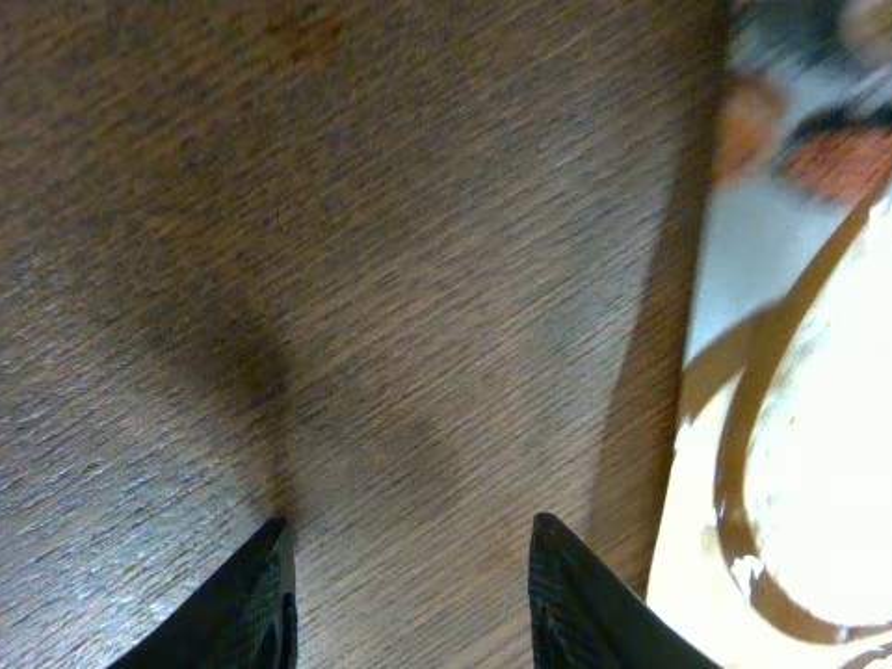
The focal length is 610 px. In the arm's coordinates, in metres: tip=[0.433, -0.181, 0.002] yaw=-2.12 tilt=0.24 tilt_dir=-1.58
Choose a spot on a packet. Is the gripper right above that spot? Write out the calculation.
Packet: pixel (833, 547)
Where the gripper would land: (399, 513)
Error right in the picture ≈ 0.097 m
Error up in the picture ≈ -0.023 m
Picture right, in the arm's axes = (cos(yaw), sin(yaw)) = (cos(-2.12), sin(-2.12)) = (-0.522, -0.853)
Picture up, in the arm's axes = (-sin(yaw), cos(yaw)) = (0.853, -0.522)
Move = error right × picture right + error up × picture up = 0.097 × (-0.522, -0.853) + (-0.023) × (0.853, -0.522) = (-0.070, -0.071) m
New position = tip + move = (0.433, -0.181) + (-0.070, -0.071) = (0.363, -0.252) m
Length of the move = √((-0.070)² + (-0.071)²) = 0.100 m
Lined up (within 0.02 m)? 0.100 ≥ 0.02, so no
